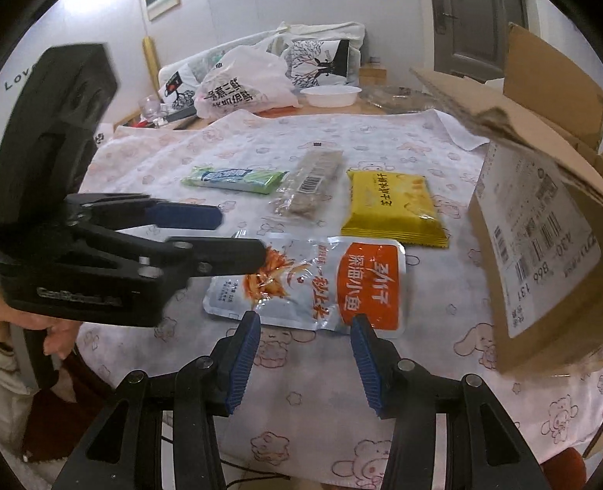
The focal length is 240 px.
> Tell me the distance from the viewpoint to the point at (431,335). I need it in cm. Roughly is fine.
I'd estimate 12 cm.
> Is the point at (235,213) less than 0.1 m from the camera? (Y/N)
N
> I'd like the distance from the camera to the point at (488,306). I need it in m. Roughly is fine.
Somewhere near 0.12 m.
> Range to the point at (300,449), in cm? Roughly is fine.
Looks like 8 cm.
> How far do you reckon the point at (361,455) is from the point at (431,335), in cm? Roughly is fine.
Estimated: 8 cm.
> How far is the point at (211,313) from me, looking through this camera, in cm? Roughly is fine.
Roughly 14 cm.
